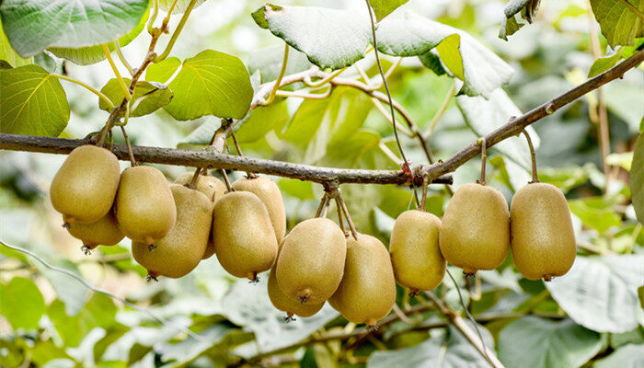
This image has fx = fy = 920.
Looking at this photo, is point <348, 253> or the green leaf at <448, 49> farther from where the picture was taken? The green leaf at <448, 49>.
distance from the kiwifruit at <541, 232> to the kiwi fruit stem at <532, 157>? 6.8 centimetres.
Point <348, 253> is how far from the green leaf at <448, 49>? 19.8 centimetres.
